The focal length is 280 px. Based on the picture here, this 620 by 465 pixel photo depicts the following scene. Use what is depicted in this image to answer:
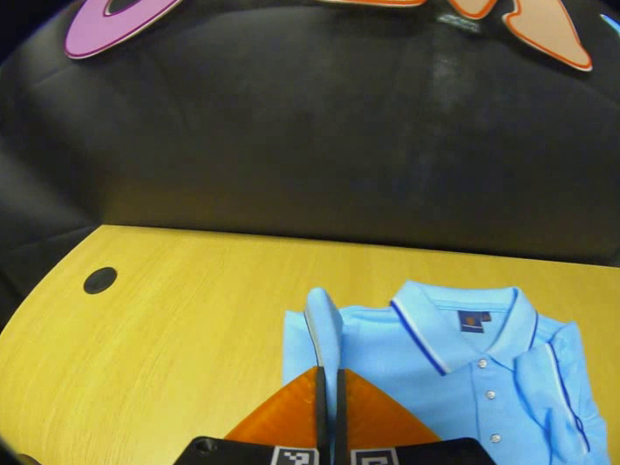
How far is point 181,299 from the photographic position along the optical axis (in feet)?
0.841

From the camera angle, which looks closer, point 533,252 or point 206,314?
point 206,314

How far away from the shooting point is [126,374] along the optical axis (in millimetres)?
172

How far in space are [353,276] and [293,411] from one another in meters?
0.208

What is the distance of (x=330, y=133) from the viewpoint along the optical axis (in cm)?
25.5

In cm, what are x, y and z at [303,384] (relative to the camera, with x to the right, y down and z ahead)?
(-0.4, 8.0, 11.3)

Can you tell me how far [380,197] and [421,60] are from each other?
0.562 feet

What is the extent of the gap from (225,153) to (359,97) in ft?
0.492

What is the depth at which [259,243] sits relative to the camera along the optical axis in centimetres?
33.9

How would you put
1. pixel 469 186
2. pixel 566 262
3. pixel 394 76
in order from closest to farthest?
pixel 394 76, pixel 469 186, pixel 566 262

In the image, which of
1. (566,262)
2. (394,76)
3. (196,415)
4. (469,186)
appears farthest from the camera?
(566,262)

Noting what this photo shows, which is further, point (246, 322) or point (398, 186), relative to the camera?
point (398, 186)

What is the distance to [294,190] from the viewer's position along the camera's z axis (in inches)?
11.87

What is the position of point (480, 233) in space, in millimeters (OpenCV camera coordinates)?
(207, -3, 297)

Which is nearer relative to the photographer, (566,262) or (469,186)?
(469,186)

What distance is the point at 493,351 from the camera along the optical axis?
179 millimetres

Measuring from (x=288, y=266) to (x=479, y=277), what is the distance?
0.730 ft

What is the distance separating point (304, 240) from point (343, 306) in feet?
0.403

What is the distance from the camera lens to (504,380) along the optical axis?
153mm

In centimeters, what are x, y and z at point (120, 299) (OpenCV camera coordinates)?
(-21.4, 7.7, 25.1)

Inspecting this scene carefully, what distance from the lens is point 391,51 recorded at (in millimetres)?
193

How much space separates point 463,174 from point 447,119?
7.0cm

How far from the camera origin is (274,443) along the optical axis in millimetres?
66
